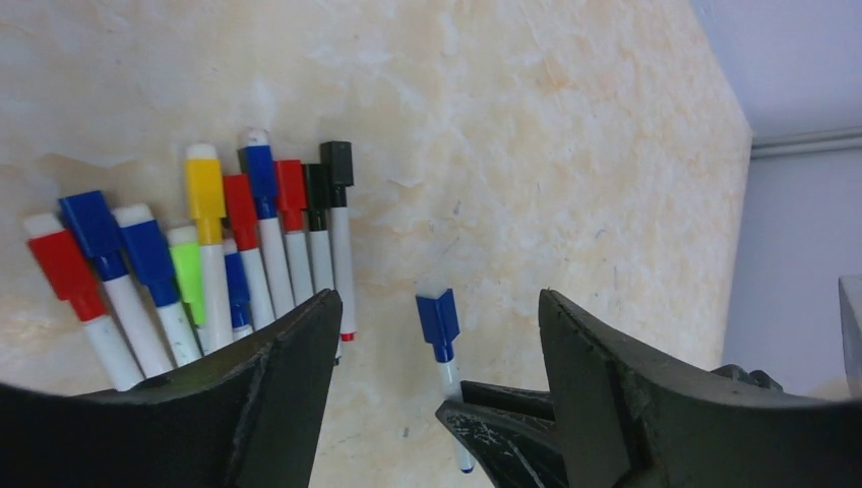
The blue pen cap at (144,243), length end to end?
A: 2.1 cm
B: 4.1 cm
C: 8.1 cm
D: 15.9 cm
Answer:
B
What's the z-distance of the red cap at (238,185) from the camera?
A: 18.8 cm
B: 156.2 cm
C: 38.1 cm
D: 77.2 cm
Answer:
A
